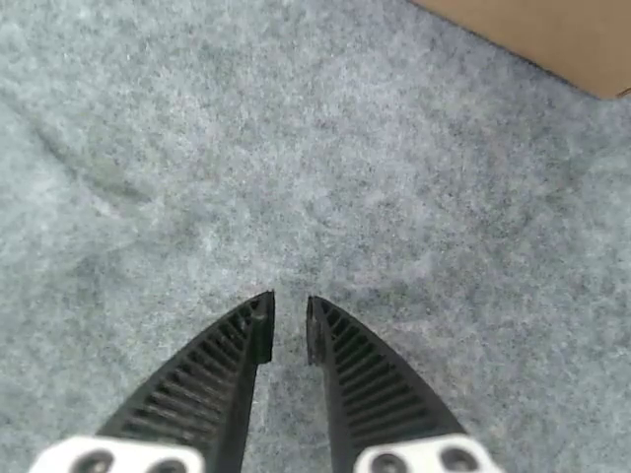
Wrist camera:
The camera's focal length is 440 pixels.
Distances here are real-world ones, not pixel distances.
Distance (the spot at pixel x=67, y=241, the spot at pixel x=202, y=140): 5.3 cm
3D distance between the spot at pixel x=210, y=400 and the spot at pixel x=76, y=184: 9.1 cm
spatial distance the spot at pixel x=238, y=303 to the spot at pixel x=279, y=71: 7.9 cm
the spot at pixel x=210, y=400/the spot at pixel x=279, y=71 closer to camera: the spot at pixel x=210, y=400
